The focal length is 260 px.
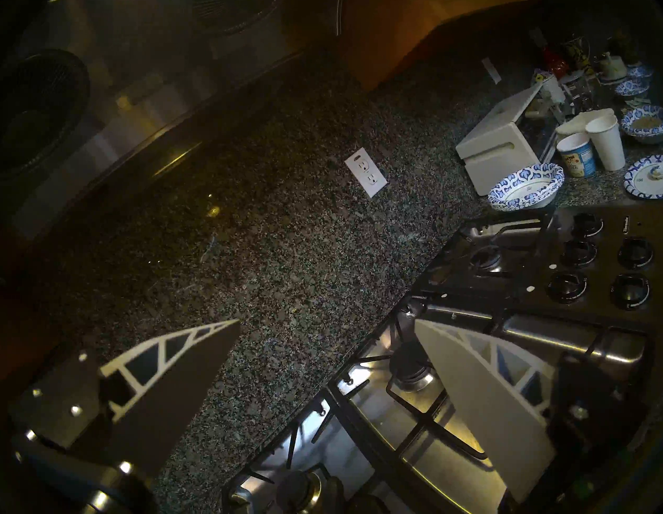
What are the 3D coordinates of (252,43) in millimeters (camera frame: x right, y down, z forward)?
(-154, -418, 436)

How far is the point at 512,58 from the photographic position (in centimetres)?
96.8

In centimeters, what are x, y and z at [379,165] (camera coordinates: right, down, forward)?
(12.4, -23.6, 65.4)

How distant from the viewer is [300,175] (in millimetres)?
571

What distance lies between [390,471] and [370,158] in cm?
63.6

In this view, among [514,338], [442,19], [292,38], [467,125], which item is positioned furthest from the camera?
[467,125]

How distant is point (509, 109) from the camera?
0.67 m

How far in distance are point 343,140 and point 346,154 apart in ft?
0.12

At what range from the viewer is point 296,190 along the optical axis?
1.860 feet

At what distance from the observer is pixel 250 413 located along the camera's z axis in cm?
52.4

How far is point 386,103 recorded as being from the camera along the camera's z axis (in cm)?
66.3

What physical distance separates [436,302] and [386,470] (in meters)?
0.32

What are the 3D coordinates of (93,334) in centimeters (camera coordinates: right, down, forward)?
(-45.2, 14.8, 40.6)

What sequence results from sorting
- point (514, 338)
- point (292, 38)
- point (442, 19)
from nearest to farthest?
1. point (514, 338)
2. point (442, 19)
3. point (292, 38)

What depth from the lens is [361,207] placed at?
24.93 inches

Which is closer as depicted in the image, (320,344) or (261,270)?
(261,270)

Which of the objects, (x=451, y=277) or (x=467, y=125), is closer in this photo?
(x=451, y=277)

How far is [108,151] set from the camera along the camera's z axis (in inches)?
14.34

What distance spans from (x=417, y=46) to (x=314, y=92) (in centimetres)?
25.2

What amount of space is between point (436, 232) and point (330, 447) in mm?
597

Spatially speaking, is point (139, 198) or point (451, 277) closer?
point (139, 198)

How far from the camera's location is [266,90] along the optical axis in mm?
529

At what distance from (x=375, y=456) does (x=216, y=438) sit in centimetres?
36.6
